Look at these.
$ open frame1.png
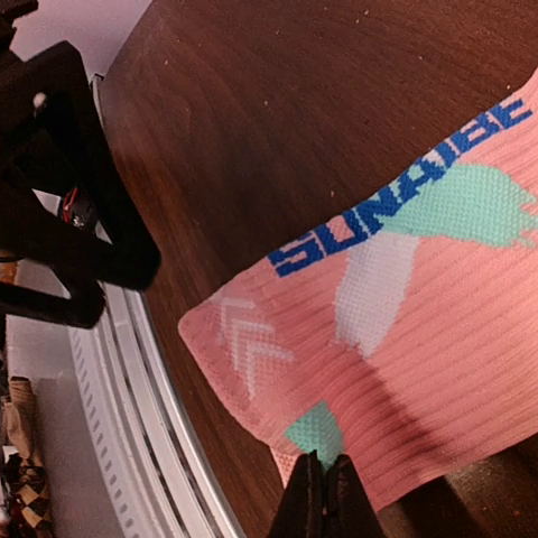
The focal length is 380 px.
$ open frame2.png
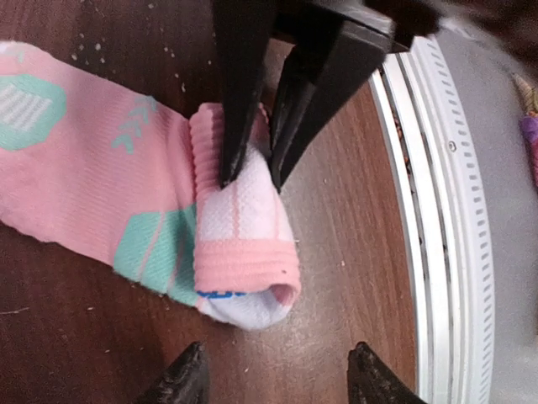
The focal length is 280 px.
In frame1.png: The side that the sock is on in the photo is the right.
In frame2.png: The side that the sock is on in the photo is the left.
